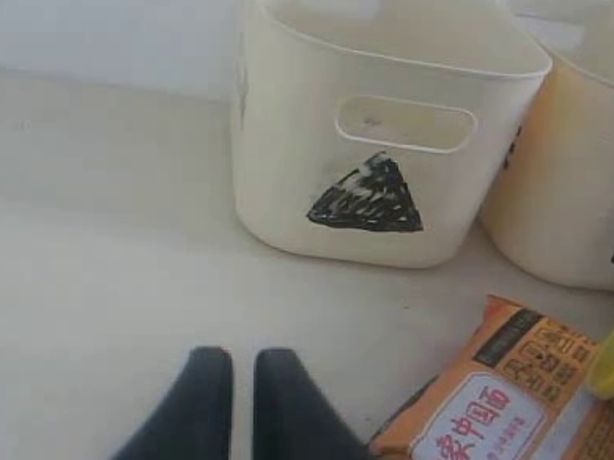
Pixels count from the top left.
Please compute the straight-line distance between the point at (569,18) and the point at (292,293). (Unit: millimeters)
380
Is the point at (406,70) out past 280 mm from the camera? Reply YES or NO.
YES
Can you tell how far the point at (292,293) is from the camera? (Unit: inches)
18.1
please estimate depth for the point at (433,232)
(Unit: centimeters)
49.0
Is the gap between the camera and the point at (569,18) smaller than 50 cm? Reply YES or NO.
NO
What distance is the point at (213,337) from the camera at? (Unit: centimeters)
40.9
